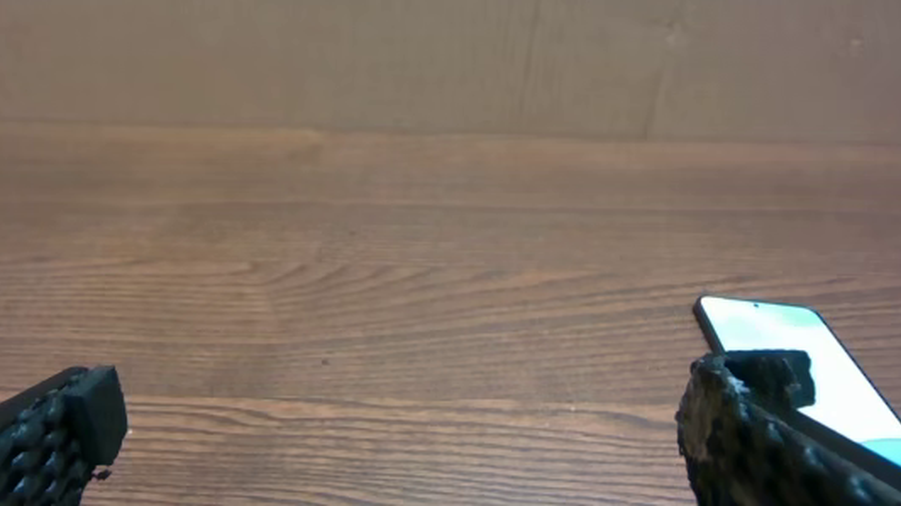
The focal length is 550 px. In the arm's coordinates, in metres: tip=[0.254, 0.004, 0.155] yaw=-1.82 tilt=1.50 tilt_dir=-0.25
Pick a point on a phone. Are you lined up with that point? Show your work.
Phone: at (746, 325)
Where the gripper would land if lowered straight down: below the picture
Error right in the picture: about 0.241 m
Error up in the picture: about 0.195 m
Picture right, in the arm's axes = (cos(yaw), sin(yaw)) = (cos(-1.82), sin(-1.82)) = (-0.247, -0.969)
Picture up, in the arm's axes = (-sin(yaw), cos(yaw)) = (0.969, -0.247)
Move = error right * picture right + error up * picture up = 0.241 * (-0.247, -0.969) + 0.195 * (0.969, -0.247) = (0.129, -0.282) m
Target = tip + move = (0.254, 0.004) + (0.129, -0.282) = (0.383, -0.278) m
Distance to move = sqrt(0.129^2 + (-0.282)^2) = 0.310 m
Lined up (within 0.02 m)? 0.310 >= 0.02, so no
